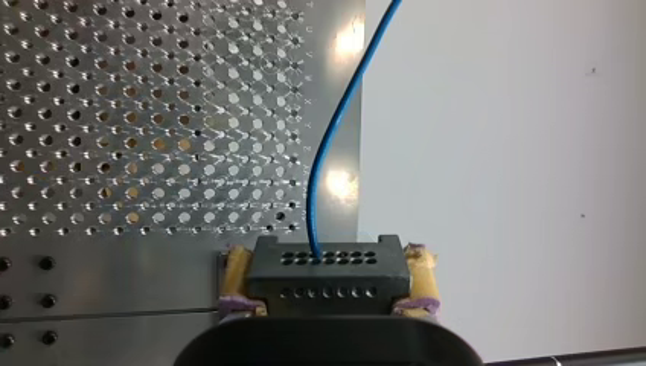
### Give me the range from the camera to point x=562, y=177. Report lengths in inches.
21.2

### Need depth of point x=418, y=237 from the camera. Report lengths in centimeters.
49.6

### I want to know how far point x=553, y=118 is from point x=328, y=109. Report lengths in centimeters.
27.8

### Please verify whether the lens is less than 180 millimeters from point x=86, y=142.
No

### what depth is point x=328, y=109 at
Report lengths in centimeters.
41.2

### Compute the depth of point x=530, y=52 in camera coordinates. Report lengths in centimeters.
50.5

